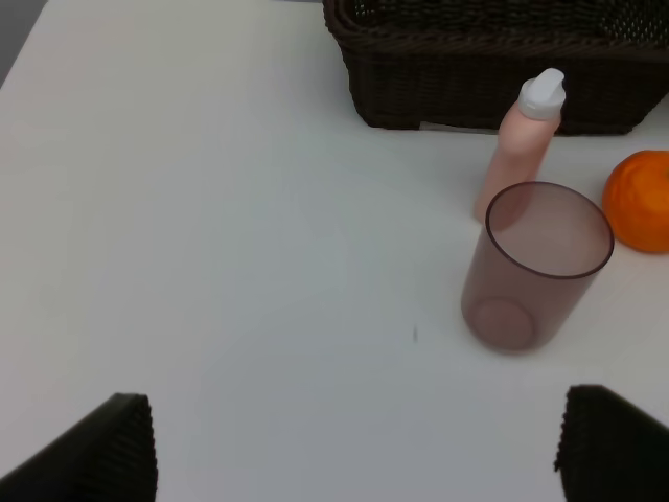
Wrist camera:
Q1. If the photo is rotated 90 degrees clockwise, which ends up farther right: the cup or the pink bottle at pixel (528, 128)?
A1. The pink bottle

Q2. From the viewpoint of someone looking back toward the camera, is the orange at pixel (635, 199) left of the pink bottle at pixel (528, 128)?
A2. Yes

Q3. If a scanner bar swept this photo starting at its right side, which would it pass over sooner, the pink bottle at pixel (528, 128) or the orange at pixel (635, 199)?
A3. The orange

